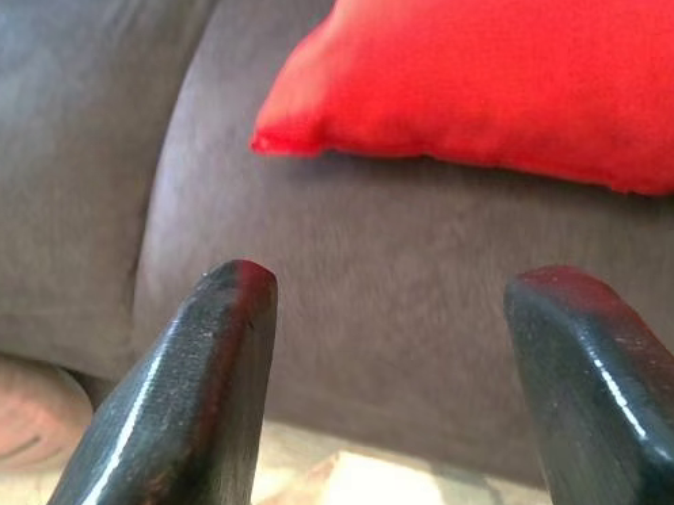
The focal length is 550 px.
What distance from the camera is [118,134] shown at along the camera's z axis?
0.404 meters

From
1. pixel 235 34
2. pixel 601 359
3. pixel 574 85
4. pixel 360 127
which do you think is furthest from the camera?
pixel 235 34

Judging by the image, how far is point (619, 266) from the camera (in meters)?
0.273

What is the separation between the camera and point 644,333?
0.070 m

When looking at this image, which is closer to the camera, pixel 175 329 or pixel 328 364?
pixel 175 329

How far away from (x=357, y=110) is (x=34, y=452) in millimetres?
659

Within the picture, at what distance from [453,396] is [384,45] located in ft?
0.606

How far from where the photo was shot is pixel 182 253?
0.363 metres

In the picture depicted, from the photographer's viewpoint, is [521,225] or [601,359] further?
[521,225]

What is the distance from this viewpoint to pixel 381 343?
30.8 centimetres

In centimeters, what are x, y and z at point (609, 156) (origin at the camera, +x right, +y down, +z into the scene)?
(12.4, -4.4, 24.4)

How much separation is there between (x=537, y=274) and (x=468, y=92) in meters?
0.172

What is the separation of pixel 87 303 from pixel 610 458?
0.387 metres

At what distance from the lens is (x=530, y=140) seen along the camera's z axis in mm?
252

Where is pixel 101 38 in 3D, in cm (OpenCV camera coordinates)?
(-18.5, -16.8, 43.4)

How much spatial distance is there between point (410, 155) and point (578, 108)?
0.096 metres

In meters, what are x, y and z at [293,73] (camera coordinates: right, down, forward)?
(-0.024, -0.099, 0.304)

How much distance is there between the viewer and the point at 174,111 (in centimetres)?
39.4

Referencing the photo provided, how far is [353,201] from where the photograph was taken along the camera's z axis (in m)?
0.326

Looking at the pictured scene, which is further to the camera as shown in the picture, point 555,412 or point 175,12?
point 175,12

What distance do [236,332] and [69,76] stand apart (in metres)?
0.426

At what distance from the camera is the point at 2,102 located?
42.9cm

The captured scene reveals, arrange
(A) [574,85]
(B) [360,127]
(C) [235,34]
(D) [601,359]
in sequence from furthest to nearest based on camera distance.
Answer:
(C) [235,34] > (B) [360,127] > (A) [574,85] > (D) [601,359]
